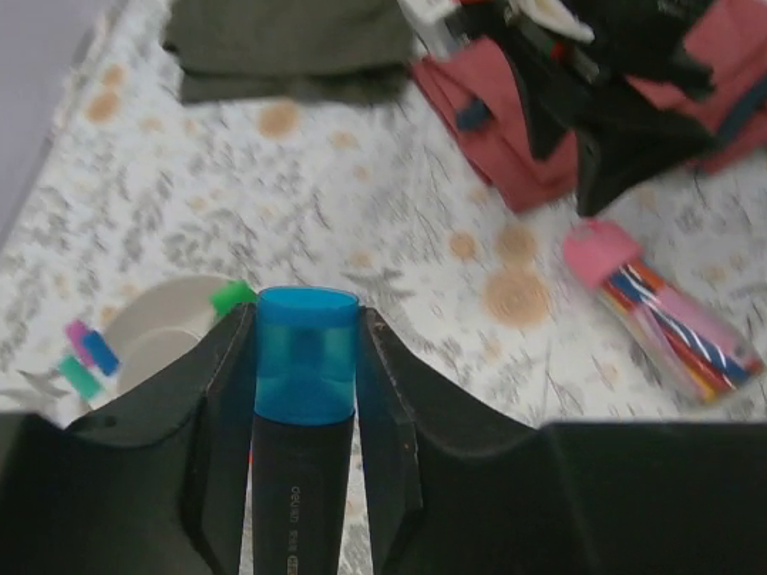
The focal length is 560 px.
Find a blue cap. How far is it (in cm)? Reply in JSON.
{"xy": [308, 323], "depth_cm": 13.1}
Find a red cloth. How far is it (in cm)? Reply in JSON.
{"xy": [734, 39], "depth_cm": 40.9}
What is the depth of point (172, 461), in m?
0.054
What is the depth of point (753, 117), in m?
0.392
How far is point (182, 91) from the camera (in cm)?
55.1
